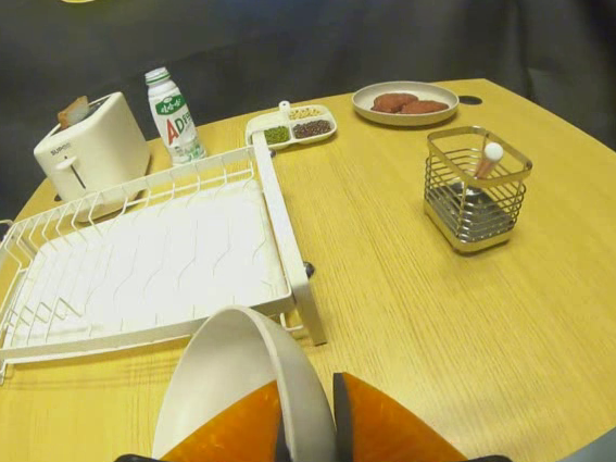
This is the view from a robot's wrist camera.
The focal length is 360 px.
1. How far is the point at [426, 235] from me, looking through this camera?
It's 35.4 cm away.
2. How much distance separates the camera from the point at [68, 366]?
Maybe 27.6 cm.
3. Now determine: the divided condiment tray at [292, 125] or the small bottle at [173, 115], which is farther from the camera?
The divided condiment tray is farther.
